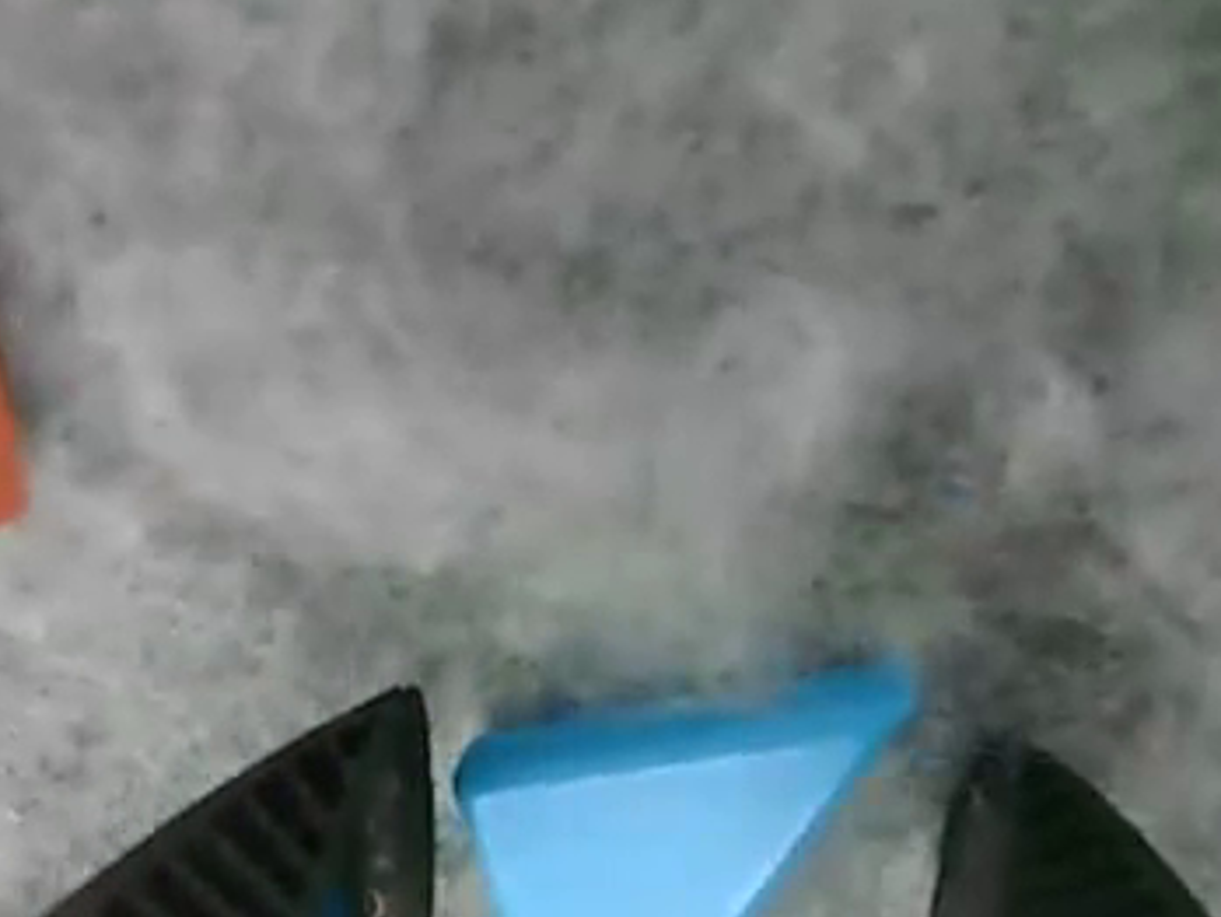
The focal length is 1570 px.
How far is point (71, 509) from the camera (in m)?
0.121
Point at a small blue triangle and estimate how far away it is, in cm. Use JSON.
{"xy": [638, 838], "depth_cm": 11.5}
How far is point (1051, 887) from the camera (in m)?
0.101
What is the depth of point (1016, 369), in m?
0.108
